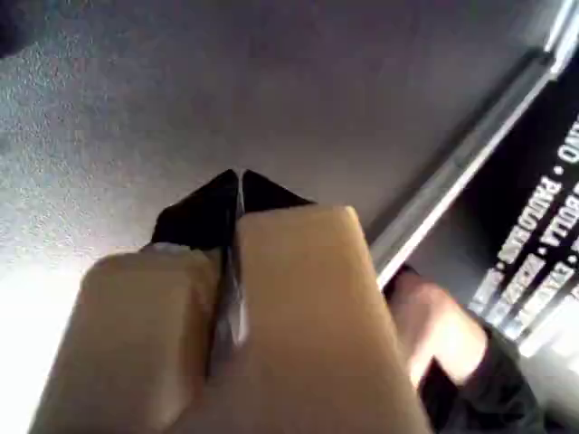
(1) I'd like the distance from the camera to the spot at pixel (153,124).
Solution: 21.4 centimetres.
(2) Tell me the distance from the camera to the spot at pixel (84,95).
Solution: 18.6 centimetres.
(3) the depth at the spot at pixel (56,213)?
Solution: 21.1 centimetres.
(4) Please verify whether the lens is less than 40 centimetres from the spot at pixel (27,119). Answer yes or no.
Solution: Yes.
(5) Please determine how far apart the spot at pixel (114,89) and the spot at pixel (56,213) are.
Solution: 6.4 centimetres.
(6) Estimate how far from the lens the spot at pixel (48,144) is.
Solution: 18.9 centimetres.
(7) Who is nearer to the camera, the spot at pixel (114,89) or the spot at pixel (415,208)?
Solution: The spot at pixel (114,89).
